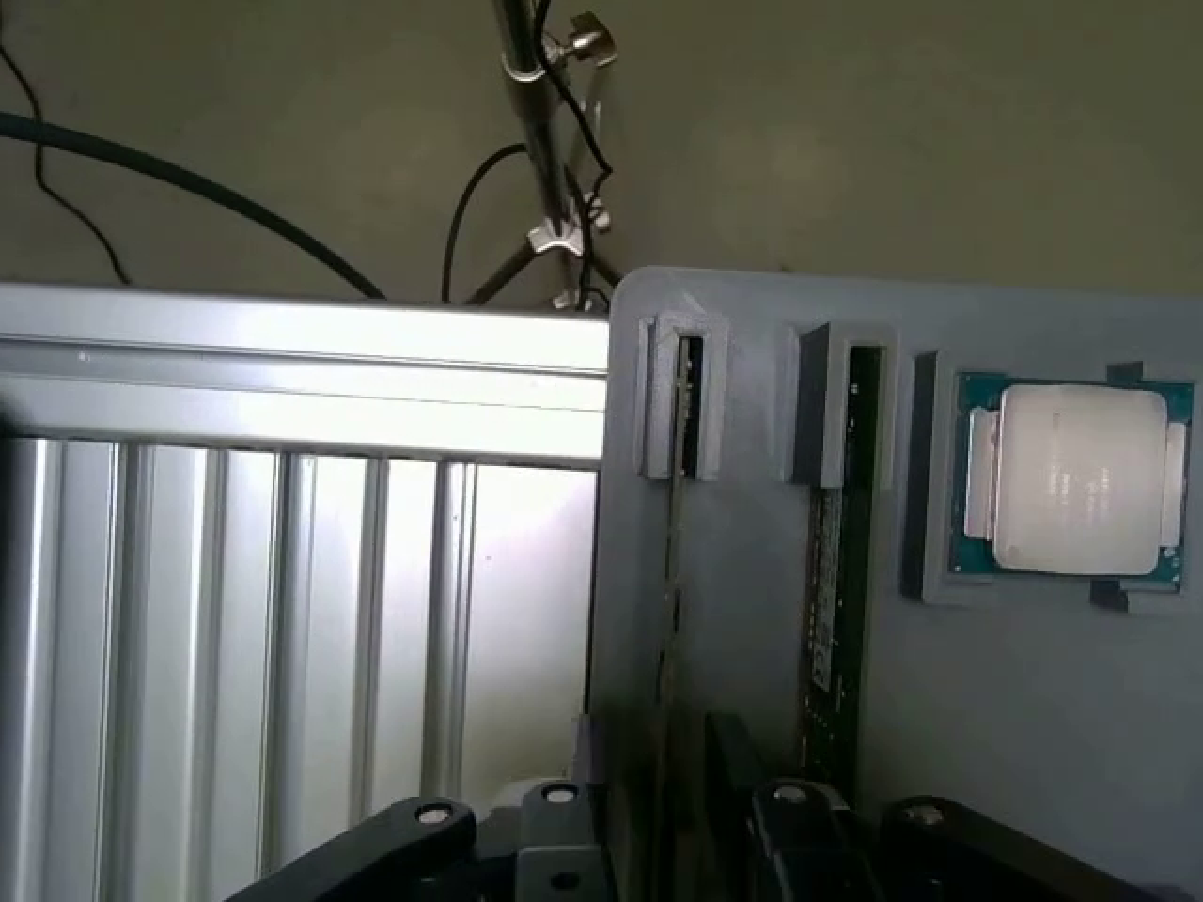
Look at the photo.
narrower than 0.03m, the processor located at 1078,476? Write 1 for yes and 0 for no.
0

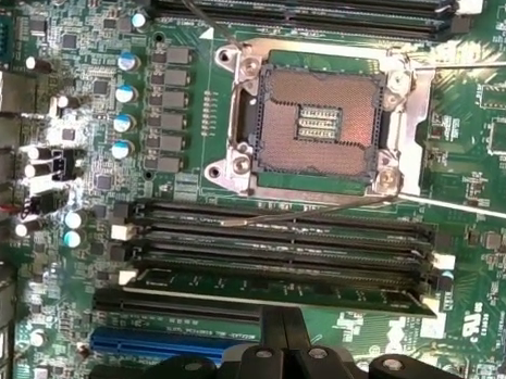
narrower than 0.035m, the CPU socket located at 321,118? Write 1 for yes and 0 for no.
0

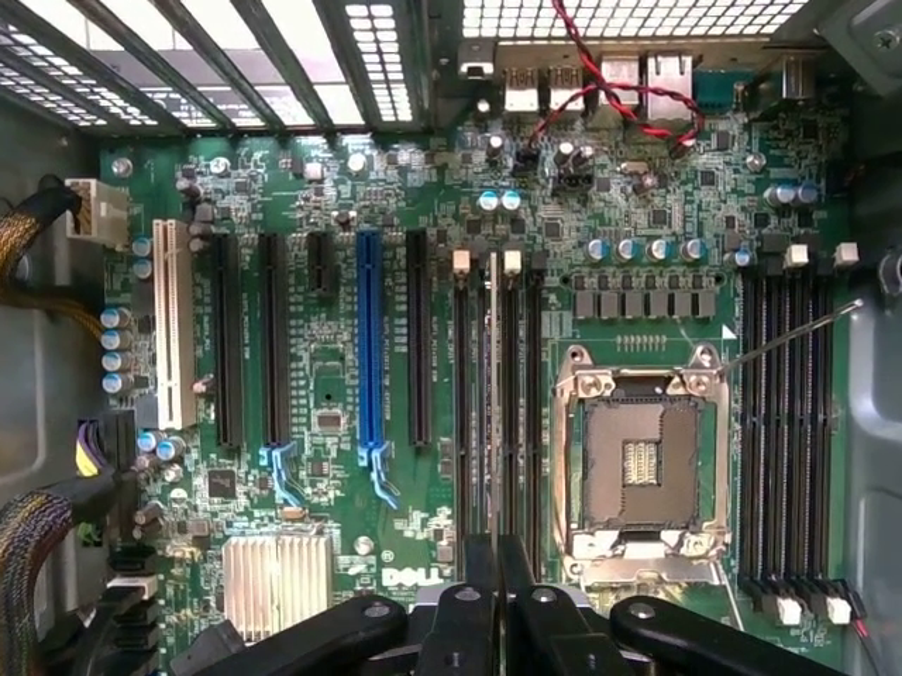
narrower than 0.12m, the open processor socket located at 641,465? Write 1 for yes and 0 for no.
1

